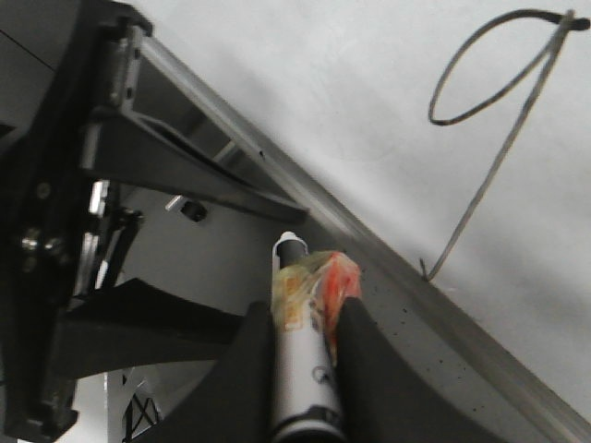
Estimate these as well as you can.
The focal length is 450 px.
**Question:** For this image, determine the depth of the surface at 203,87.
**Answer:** 30.9 cm.

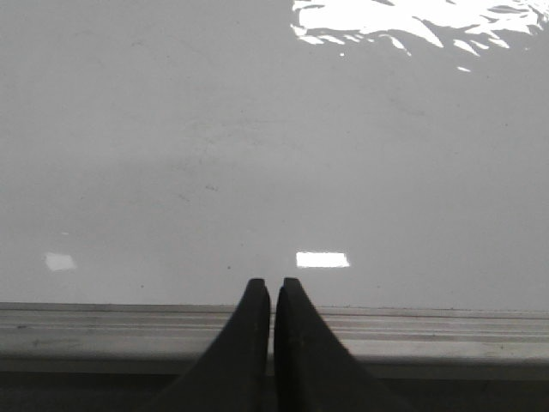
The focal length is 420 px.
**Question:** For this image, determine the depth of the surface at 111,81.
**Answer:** 18.3 cm.

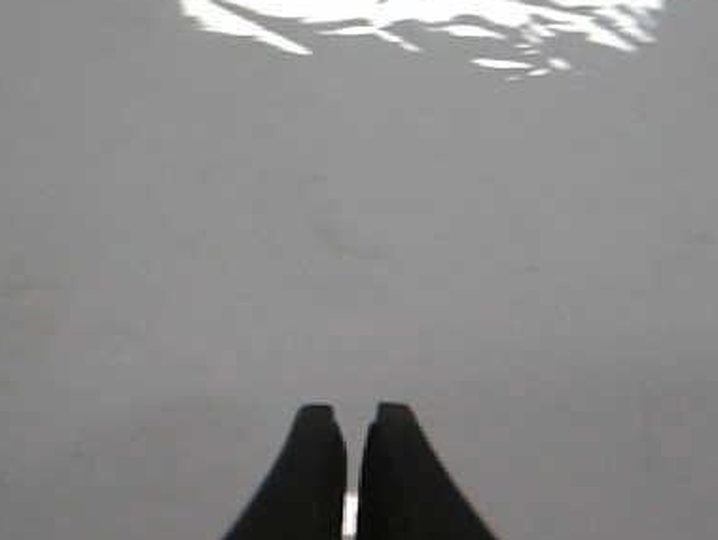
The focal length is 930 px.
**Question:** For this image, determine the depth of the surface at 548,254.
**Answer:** 20.8 cm.

